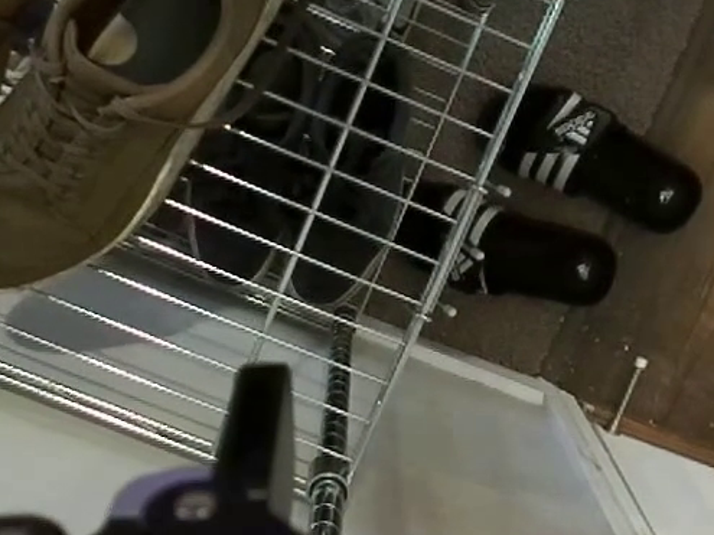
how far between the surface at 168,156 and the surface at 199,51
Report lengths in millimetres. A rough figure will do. 65
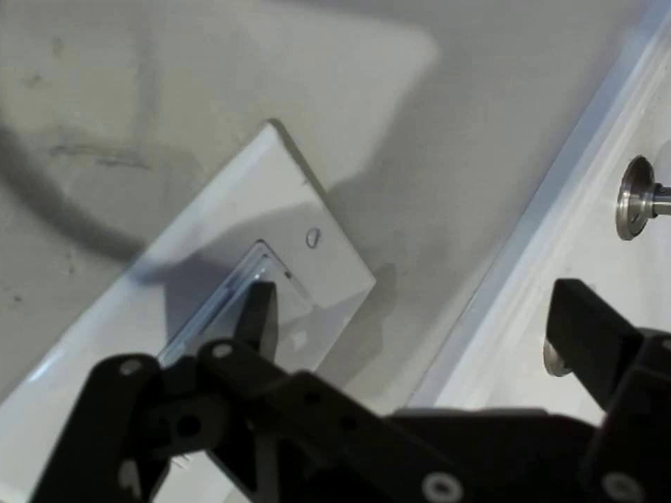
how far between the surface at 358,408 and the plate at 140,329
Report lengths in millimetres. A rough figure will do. 75
